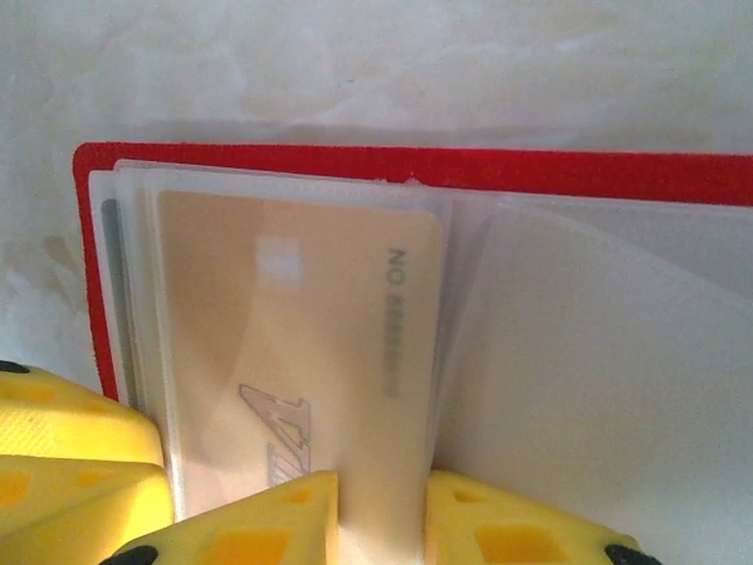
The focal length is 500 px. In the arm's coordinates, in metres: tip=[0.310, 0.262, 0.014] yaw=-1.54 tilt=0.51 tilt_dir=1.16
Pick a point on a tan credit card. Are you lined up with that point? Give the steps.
Tan credit card: at (299, 311)
Where the gripper would land: (383, 494)
Gap right in the picture ≈ -0.013 m
Gap up in the picture ≈ 0.035 m
Picture right, in the arm's axes = (cos(yaw), sin(yaw)) = (cos(-1.54), sin(-1.54)) = (0.031, -1.000)
Picture up, in the arm's axes = (-sin(yaw), cos(yaw)) = (1.000, 0.031)
Move = gap right × picture right + gap up × picture up = -0.013 × (0.031, -1.000) + 0.035 × (1.000, 0.031) = (0.035, 0.014) m
Target = tip + move = (0.310, 0.262) + (0.035, 0.014) = (0.345, 0.276) m
Length of the move = √(0.035² + 0.014²) = 0.038 m
Lined up (within 0.02 m)? 0.038 ≥ 0.02, so no
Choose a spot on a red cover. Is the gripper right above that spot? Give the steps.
Red cover: at (747, 181)
Where the gripper would land: (383, 494)
Gap right in the picture ≈ 0.049 m
Gap up in the picture ≈ 0.057 m
Picture right, in the arm's axes = (cos(yaw), sin(yaw)) = (cos(-1.54), sin(-1.54)) = (0.031, -1.000)
Picture up, in the arm's axes = (-sin(yaw), cos(yaw)) = (1.000, 0.031)
Move = gap right × picture right + gap up × picture up = 0.049 × (0.031, -1.000) + 0.057 × (1.000, 0.031) = (0.059, -0.047) m
Target = tip + move = (0.310, 0.262) + (0.059, -0.047) = (0.369, 0.215) m
Length of the move = √(0.059² + (-0.047)²) = 0.075 m
Lined up (within 0.02 m)? 0.075 ≥ 0.02, so no
